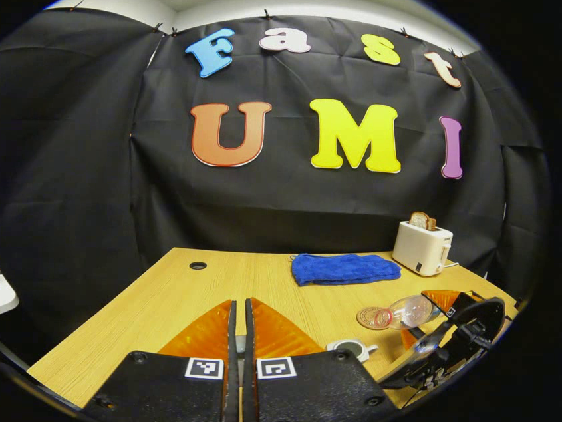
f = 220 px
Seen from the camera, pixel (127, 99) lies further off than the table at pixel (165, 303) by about 0.239 m.
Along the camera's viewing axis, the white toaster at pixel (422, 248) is 0.568 m out.
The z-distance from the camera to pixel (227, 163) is 0.722 m.
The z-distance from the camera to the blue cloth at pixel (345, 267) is 0.588 m.
